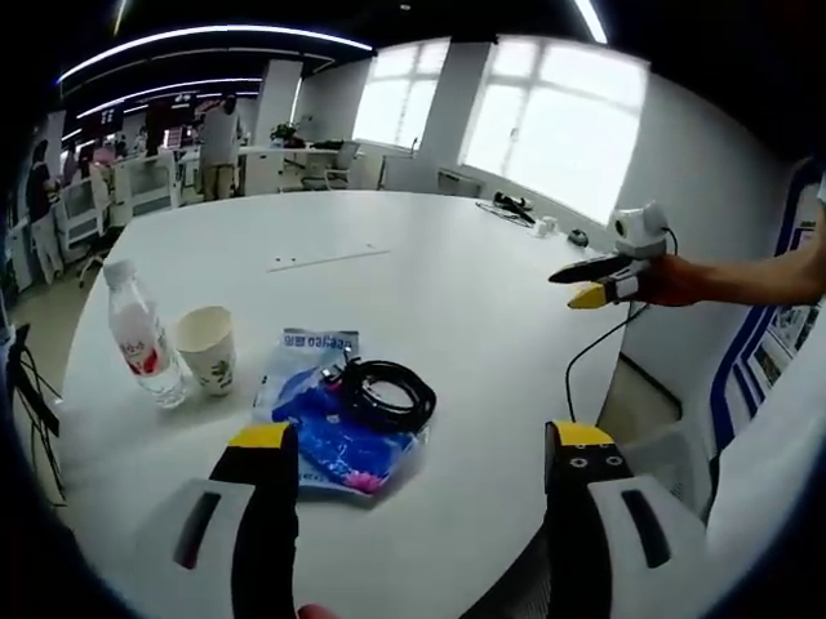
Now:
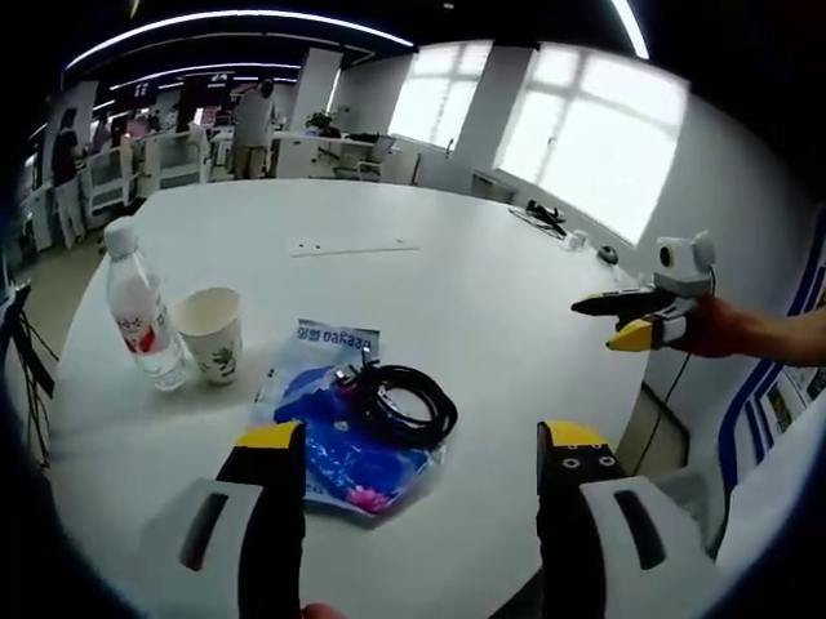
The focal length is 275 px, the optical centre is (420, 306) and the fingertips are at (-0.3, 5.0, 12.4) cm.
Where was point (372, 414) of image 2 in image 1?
[359, 406]
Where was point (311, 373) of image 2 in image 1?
[301, 375]
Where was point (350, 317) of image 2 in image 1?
[332, 322]
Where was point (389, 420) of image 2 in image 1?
[374, 409]
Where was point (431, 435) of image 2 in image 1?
[414, 419]
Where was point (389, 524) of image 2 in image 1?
[385, 502]
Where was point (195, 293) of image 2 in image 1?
[189, 313]
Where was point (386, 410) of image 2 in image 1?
[371, 401]
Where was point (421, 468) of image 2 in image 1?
[407, 448]
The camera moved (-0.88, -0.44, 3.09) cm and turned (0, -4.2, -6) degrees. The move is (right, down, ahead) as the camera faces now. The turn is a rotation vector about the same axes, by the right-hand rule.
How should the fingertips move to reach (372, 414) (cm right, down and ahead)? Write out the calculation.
Same point in image 1: (359, 406)
Lens distortion: too large to triangulate
Depth by eye ≈ 23.3 cm
Right of the camera ≈ -4.4 cm
Down from the camera ≈ 9.8 cm
From the fingertips = (right, down, depth) - fingertips = (-4.4, 9.8, 23.3) - (-0.3, 5.0, 12.4) = (-4.1, 4.8, 10.9) cm
Between the fingers? no
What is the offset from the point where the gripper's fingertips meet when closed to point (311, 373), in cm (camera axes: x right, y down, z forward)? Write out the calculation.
Same point in image 1: (301, 375)
Lens distortion: small
With the camera's turn undone = (301, 375) rotated by (0, 4.2, 6) degrees = (318, 362)
Parallax in y = 362 - 373 = -11 px
Pixels from centre = 362 - 306 = 56 px
Depth = (focal length * move down - pixels from centre * move ahead) / parallax = (275 * (-0.44) - 56 * 3.09) / (-11) = (-121 - 173.04) / (-11) = -294.04 / (-11) = 26.7 cm
Right of the camera ≈ -11.5 cm
Down from the camera ≈ 7.0 cm
From the fingertips = (right, down, depth) - fingertips = (-11.5, 7.0, 26.7) - (-0.3, 5.0, 12.4) = (-11.2, 2.0, 14.3) cm
Between the fingers? no
